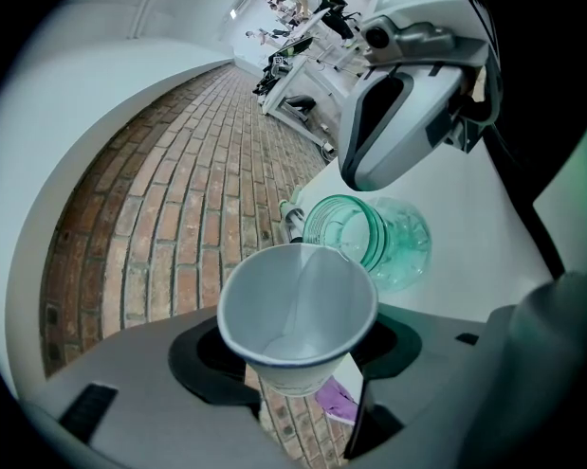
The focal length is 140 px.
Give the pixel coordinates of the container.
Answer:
(378, 237)

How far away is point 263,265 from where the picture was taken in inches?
3.90

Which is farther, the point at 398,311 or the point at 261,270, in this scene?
the point at 261,270

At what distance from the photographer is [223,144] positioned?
22.64 inches

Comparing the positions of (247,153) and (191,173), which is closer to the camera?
(191,173)

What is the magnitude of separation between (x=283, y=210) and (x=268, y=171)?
1.108 feet

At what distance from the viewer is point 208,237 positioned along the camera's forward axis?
0.370 metres

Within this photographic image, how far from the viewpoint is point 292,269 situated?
108mm

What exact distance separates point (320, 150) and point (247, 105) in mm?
885

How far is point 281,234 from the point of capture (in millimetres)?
538

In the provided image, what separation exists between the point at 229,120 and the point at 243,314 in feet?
3.391

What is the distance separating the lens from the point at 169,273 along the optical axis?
0.271m

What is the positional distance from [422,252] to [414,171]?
0.171 metres

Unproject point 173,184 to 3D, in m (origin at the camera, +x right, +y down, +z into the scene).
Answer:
(-0.375, -0.154, 0.357)

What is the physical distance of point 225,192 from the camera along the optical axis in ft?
1.542

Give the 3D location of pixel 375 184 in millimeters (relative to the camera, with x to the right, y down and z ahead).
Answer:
(54, -33, 84)

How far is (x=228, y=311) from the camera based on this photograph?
2.77 inches
